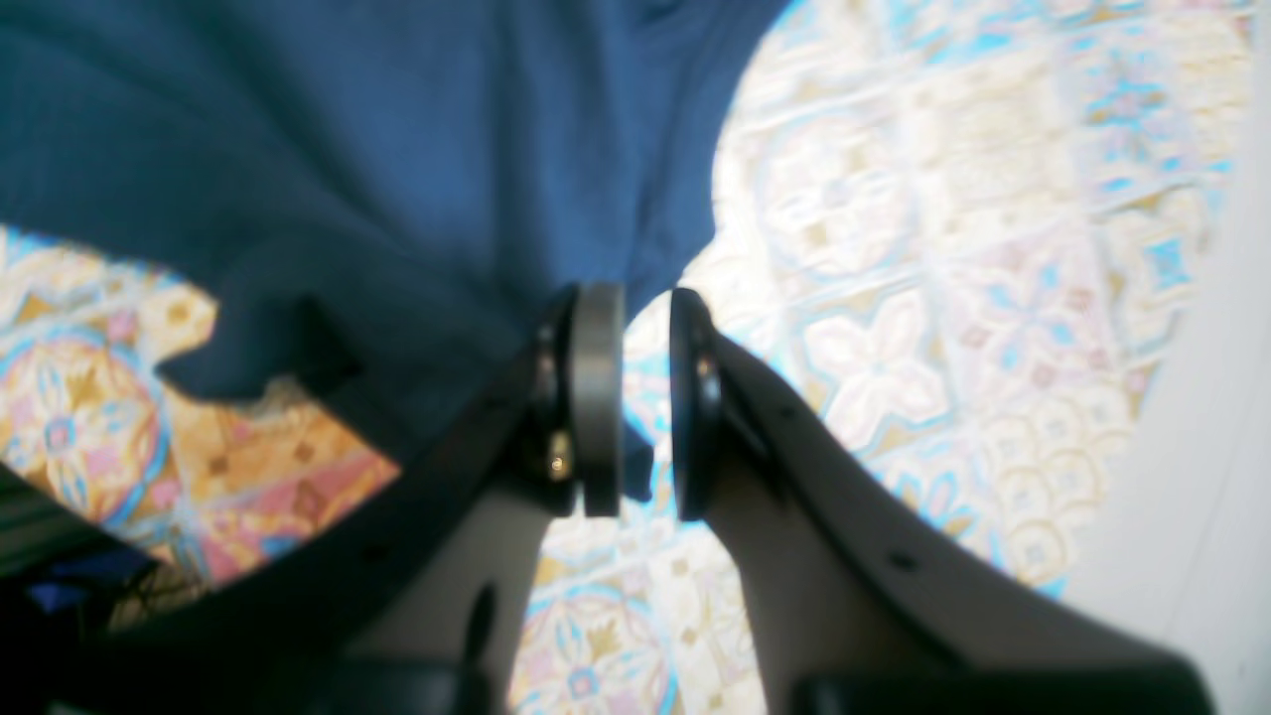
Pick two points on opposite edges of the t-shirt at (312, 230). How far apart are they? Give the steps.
Real span ≈ 29.0 cm
Opposite edges: (28, 230), (713, 230)
Apparent span = 713 − 28 = 685 px
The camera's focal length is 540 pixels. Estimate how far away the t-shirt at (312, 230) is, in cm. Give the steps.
Depth = focal length × real span / apparent span = 540 × 29.0 / 685 = 22.9 cm
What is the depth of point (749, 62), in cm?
26.4
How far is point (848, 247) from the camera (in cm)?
27.0
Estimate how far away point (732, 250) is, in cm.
26.2
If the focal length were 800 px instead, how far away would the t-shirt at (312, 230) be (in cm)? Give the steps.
Depth = focal length × real span / apparent span = 800 × 29.0 / 685 = 33.9 cm
